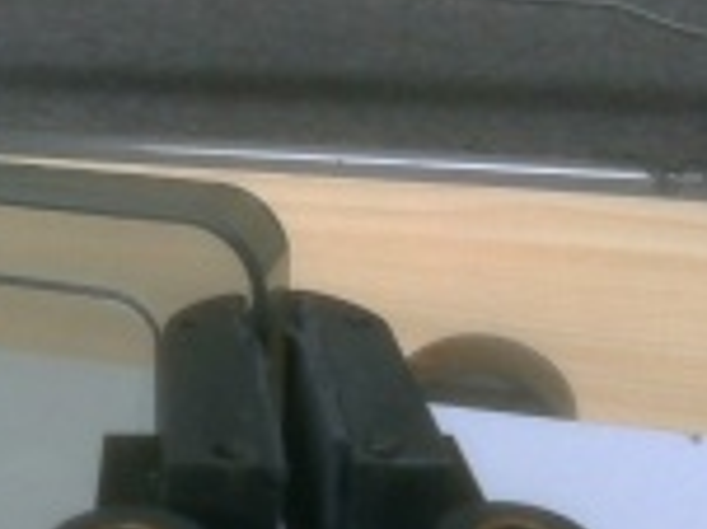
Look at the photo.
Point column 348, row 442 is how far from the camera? roughly 3.1 inches
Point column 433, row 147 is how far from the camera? roughly 51.4 inches
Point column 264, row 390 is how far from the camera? roughly 3.4 inches
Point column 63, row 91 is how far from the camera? roughly 54.9 inches
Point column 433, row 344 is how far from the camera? roughly 11.7 inches
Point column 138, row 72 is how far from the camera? roughly 55.7 inches
